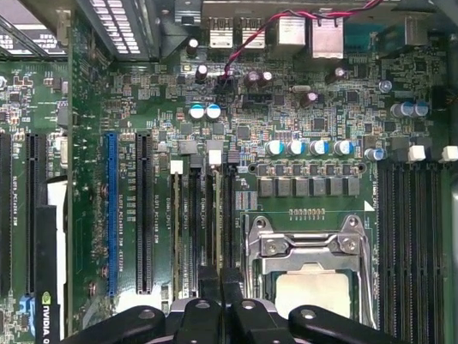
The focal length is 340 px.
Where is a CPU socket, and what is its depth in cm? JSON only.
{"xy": [309, 287], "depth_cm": 19.3}
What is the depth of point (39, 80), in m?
0.196
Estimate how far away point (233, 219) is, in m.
0.197
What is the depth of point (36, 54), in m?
0.188
